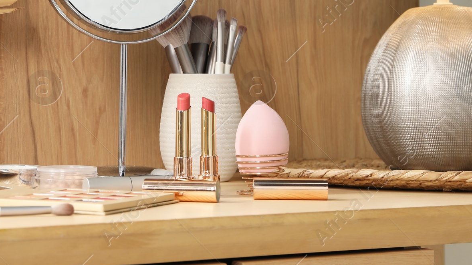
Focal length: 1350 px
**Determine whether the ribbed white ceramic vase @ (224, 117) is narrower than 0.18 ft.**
no

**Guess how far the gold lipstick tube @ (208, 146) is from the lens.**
4.3 ft

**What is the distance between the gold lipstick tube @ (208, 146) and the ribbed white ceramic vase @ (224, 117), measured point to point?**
0.5 ft

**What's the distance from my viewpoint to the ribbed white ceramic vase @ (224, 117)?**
4.8 ft

